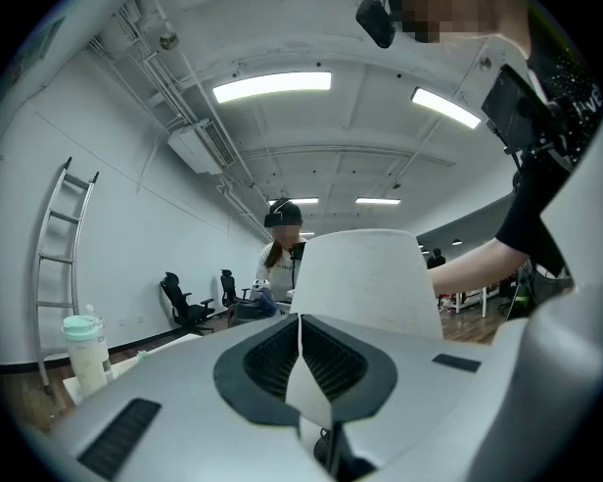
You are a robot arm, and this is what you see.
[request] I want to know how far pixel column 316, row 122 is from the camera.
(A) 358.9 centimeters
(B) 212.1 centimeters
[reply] B
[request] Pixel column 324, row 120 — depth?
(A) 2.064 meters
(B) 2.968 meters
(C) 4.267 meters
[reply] A
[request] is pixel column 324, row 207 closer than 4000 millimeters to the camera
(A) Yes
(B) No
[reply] B
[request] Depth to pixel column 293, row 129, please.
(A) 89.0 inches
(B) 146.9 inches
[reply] A
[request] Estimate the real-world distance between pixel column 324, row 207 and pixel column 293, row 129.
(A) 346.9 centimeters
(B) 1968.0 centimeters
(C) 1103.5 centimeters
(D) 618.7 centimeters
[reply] A
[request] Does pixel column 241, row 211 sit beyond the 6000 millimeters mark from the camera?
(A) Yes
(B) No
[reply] B
